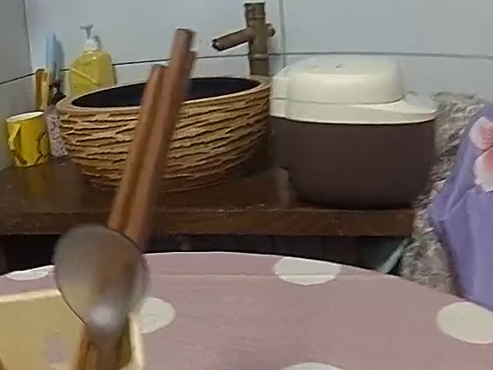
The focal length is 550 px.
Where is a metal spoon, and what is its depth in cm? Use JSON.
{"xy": [103, 275], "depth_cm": 20.1}
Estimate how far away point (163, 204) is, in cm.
79.3
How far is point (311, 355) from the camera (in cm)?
43.0
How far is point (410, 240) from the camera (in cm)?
72.0
